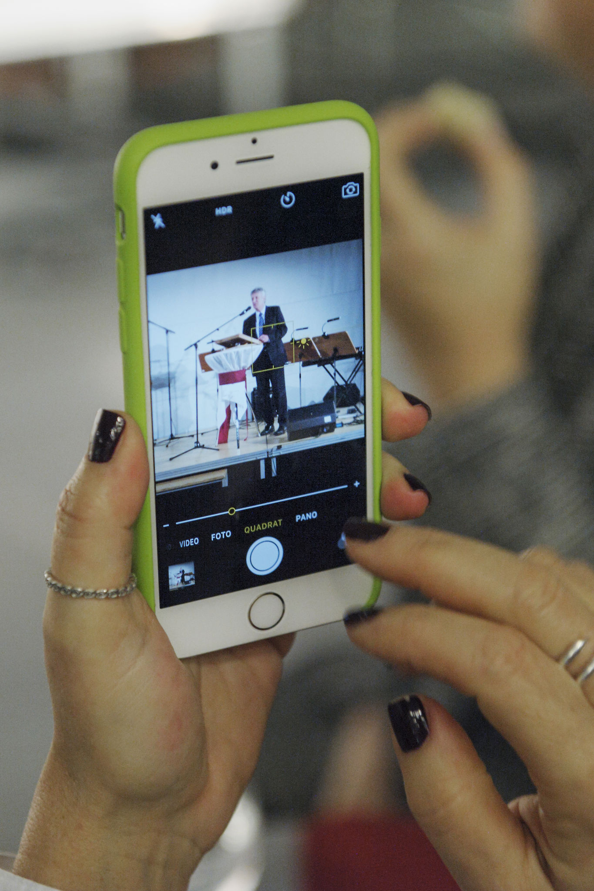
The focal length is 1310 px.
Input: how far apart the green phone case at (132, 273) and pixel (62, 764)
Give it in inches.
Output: 5.2 inches
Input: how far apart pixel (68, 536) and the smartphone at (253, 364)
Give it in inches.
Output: 2.7 inches
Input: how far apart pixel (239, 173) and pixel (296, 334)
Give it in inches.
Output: 1.8 inches
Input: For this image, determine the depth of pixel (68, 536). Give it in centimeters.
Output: 32.4 centimeters
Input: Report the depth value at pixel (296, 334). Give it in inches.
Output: 13.9 inches
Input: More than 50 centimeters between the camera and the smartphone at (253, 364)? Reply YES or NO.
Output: NO
